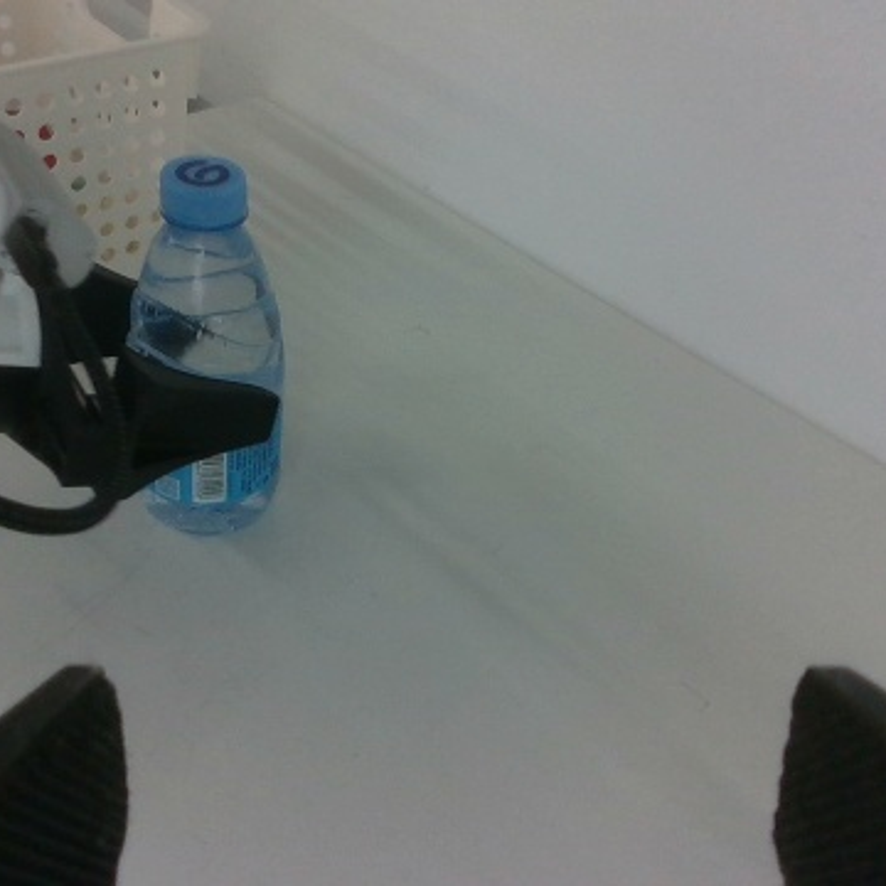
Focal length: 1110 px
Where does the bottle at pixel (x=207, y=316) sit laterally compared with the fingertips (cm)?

Around 7.9 cm to the left.

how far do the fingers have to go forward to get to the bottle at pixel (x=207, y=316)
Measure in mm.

Around 309 mm to go.

